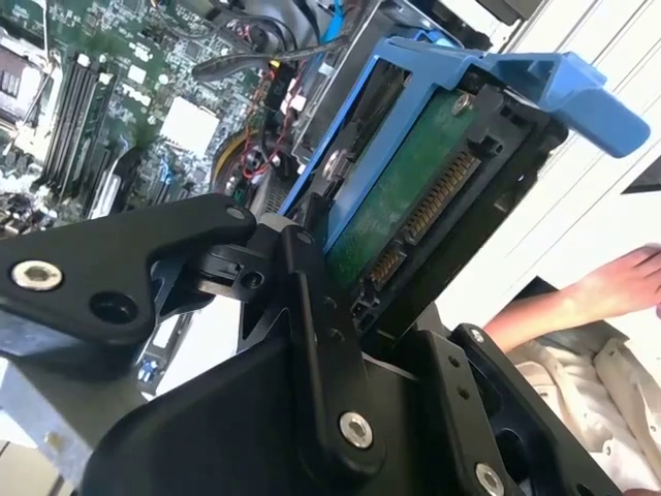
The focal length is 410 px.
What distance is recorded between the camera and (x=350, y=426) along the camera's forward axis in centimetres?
6.6

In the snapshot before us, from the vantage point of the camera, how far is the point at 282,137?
1.162 feet

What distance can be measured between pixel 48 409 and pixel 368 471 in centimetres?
4.9

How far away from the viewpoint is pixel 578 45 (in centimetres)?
37.9

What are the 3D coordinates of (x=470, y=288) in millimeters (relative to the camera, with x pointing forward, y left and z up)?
(527, -182, -55)

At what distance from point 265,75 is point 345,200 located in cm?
28.6

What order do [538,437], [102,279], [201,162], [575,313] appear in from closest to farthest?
[102,279] < [538,437] < [201,162] < [575,313]

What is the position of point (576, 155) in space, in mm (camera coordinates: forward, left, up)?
(435, -266, 97)

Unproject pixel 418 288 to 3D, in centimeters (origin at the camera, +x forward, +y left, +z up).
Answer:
(10.5, -2.3, -1.1)

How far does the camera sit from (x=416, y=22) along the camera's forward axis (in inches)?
9.41

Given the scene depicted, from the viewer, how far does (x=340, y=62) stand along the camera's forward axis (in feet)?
0.859

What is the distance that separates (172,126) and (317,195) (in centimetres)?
29.6

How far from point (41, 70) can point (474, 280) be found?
514 millimetres

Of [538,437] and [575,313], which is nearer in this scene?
[538,437]

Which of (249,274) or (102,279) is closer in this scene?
(102,279)

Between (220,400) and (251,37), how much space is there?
1.199 ft

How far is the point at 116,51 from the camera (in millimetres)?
363

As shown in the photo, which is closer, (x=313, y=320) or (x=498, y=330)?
(x=313, y=320)

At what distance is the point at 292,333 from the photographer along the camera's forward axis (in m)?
0.085

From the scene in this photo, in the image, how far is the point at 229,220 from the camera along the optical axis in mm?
107

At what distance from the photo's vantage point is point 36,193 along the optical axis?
42.3cm

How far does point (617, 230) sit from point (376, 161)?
0.582 metres

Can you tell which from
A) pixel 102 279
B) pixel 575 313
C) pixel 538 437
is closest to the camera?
pixel 102 279
